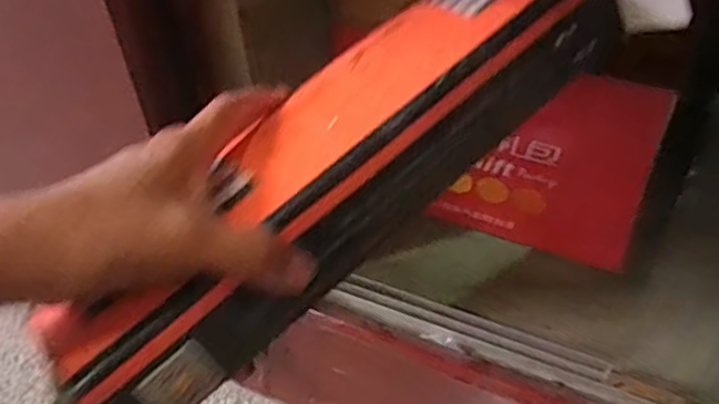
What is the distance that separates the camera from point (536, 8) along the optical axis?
1.027ft

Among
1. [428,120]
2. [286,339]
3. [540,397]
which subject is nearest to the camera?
[428,120]

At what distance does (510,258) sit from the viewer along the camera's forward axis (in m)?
0.552

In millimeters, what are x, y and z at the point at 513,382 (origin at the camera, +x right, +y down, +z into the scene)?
(107, 126, 476)

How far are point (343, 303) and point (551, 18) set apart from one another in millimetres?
273

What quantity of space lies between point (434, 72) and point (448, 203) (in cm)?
26.4

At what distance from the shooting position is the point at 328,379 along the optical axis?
2.342ft

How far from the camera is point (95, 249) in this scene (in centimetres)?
23.6

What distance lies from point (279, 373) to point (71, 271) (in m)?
0.514

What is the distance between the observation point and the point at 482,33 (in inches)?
12.21

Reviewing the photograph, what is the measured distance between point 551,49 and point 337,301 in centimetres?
26.4

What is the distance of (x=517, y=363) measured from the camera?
48.4 centimetres

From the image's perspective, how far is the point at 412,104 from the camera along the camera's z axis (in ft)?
0.964

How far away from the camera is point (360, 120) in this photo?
29.6cm

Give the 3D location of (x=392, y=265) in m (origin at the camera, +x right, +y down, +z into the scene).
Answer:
(0.027, 0.051, 0.550)

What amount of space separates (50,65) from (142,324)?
0.293 meters

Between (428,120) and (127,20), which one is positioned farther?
(127,20)

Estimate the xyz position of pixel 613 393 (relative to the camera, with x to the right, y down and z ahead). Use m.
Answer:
(0.170, 0.128, 0.457)

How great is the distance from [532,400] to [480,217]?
0.505 ft

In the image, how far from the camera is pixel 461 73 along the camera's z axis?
0.300 meters

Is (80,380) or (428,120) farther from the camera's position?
(428,120)

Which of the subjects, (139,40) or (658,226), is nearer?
(139,40)

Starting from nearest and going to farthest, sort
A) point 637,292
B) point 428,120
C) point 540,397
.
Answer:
1. point 428,120
2. point 540,397
3. point 637,292
